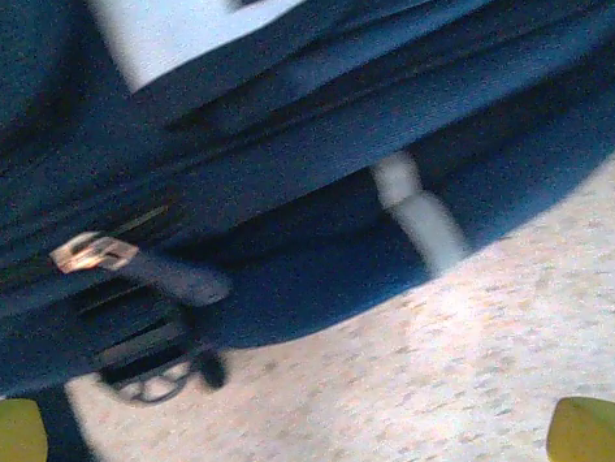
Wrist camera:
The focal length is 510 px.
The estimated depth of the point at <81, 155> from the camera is 12.0 centimetres.
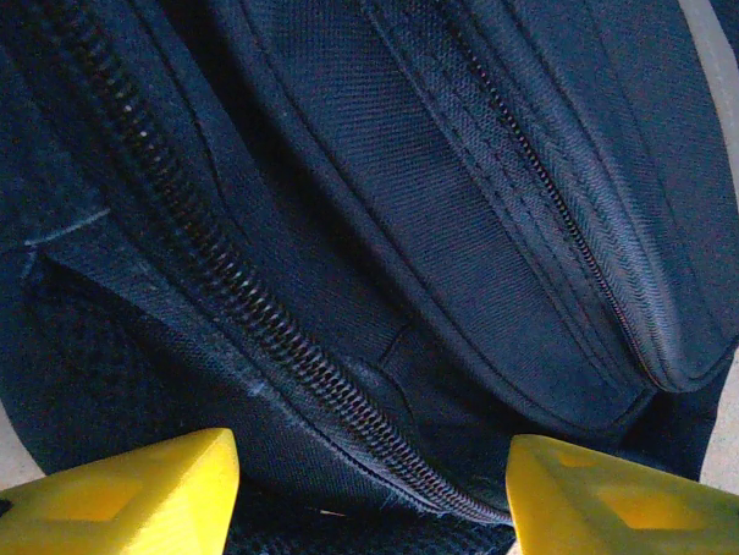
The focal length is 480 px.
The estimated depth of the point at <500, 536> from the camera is 12.8 centimetres.
